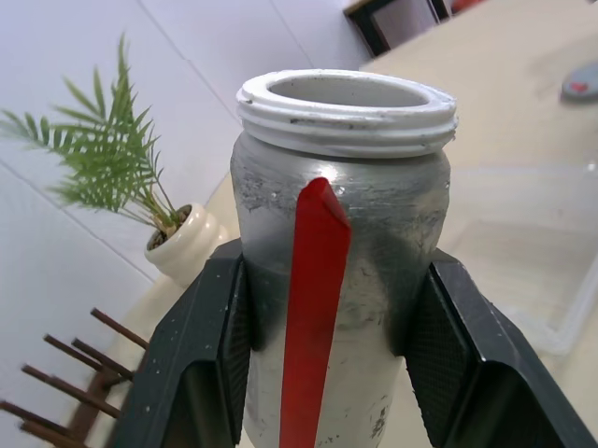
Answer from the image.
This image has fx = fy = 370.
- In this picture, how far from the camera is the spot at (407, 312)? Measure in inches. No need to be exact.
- 3 inches
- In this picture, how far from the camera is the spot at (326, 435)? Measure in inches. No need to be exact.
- 3 inches
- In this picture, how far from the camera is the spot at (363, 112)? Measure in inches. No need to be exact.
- 2 inches
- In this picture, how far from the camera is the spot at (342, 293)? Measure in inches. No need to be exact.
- 3 inches
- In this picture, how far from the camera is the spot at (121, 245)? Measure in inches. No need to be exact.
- 20 inches
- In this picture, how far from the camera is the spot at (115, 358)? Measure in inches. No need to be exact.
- 19 inches
